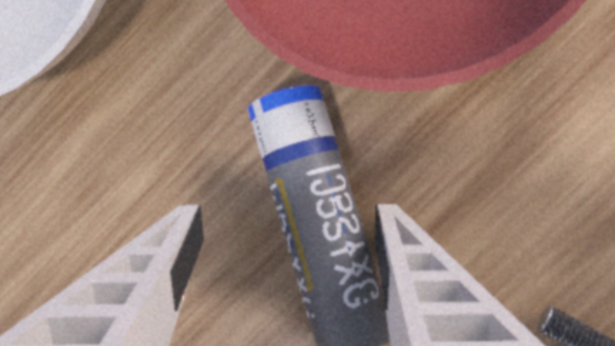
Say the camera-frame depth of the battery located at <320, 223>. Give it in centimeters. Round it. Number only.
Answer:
14
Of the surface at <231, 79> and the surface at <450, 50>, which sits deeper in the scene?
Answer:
surface at <231, 79>
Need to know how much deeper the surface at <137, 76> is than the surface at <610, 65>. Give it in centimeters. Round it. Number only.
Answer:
4
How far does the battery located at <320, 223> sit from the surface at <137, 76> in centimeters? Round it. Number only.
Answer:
8
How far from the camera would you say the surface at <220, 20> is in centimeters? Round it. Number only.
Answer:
17
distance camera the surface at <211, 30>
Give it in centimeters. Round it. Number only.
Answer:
17
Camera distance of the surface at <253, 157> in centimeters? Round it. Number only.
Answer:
17
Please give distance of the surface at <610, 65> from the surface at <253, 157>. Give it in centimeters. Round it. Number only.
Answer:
10
